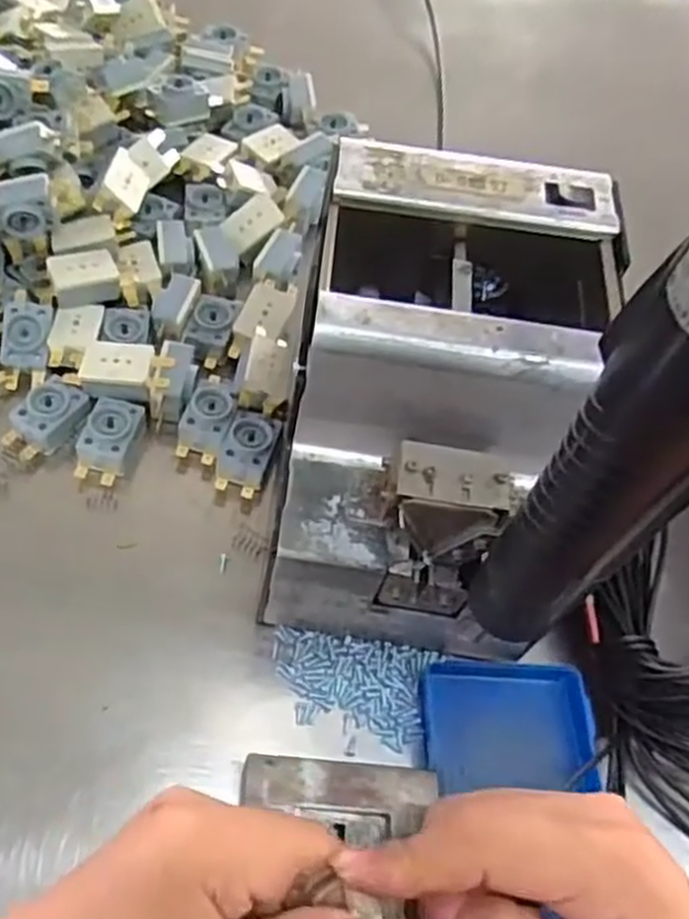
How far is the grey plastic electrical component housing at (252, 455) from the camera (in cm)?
40.8
